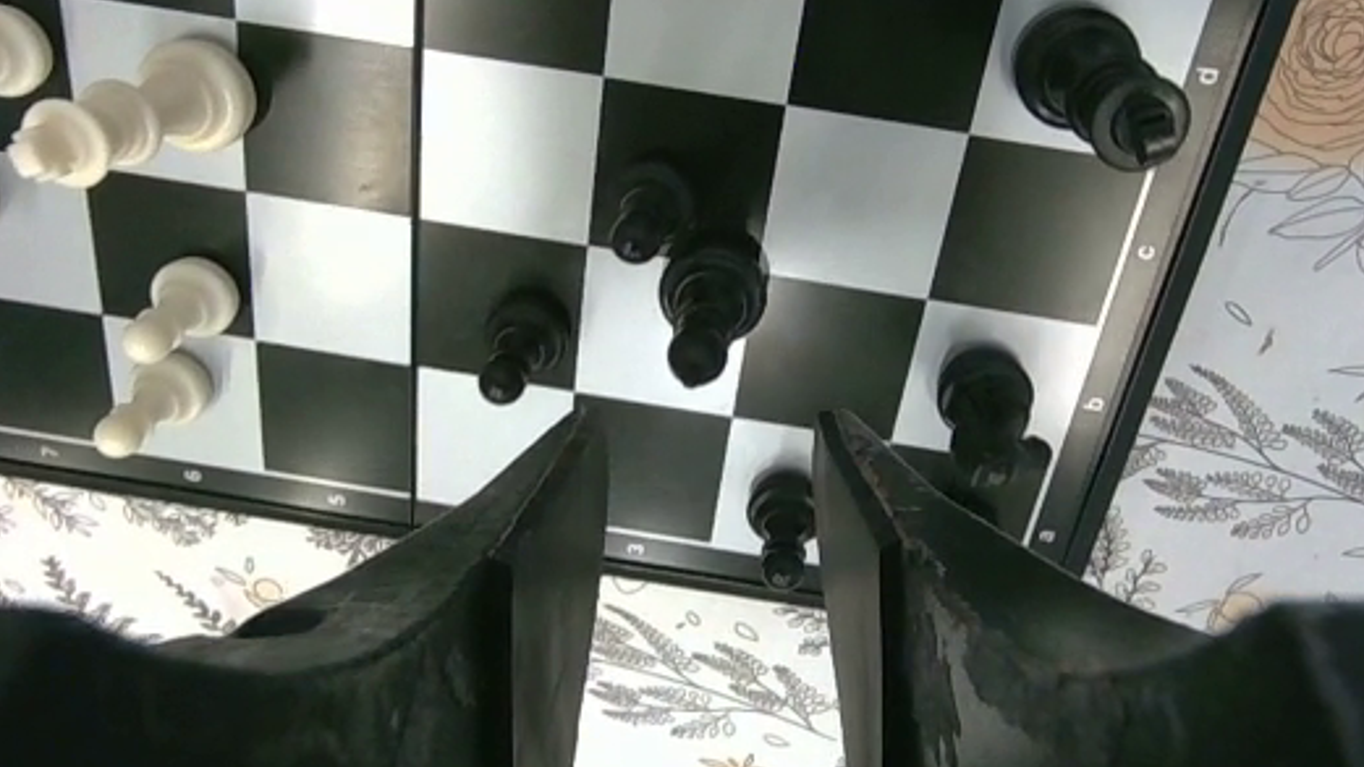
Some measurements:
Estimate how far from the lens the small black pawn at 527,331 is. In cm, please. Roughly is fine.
19 cm
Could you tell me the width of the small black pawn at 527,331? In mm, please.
14 mm
